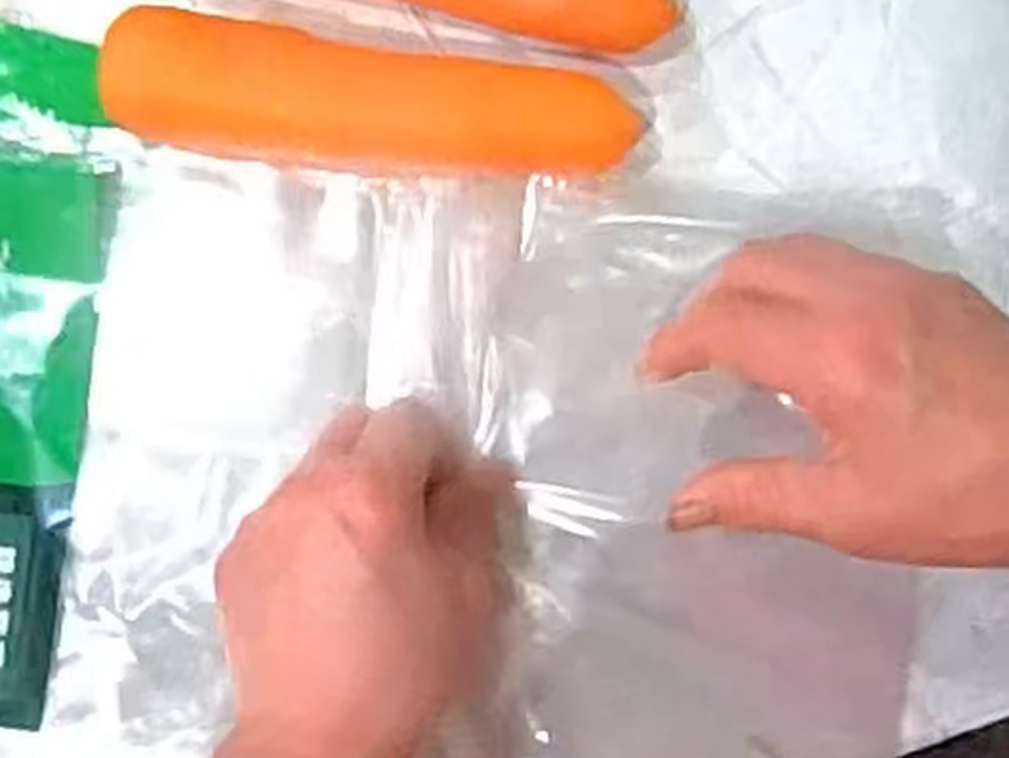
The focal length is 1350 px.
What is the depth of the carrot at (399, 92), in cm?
43.6
